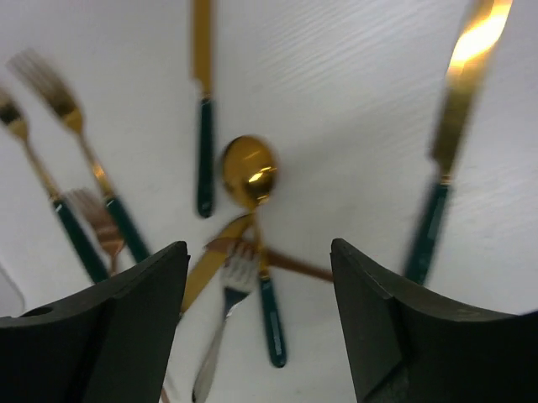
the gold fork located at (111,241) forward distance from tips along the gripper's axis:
6.9 cm.
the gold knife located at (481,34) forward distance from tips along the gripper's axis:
10.0 cm.
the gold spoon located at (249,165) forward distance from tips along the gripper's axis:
7.8 cm.
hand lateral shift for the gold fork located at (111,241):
Left 12.4 cm.
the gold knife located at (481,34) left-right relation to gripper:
Right.
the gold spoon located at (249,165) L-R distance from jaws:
Left 0.8 cm.
